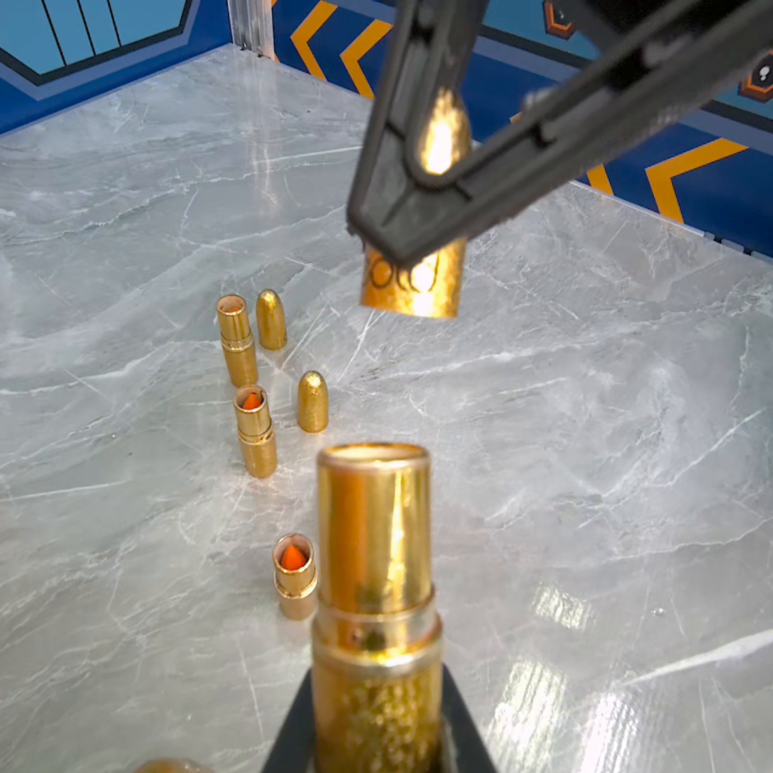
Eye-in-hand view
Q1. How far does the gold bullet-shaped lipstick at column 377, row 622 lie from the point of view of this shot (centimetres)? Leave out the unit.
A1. 6.3

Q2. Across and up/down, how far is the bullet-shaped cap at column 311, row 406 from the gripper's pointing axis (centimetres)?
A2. left by 4.0 / down by 3.4

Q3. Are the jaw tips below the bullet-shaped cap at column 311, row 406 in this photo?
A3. yes

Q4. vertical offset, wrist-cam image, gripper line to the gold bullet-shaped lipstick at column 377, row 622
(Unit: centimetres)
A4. up by 3.7

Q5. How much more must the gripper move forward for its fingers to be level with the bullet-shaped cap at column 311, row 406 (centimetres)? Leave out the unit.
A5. 19.2

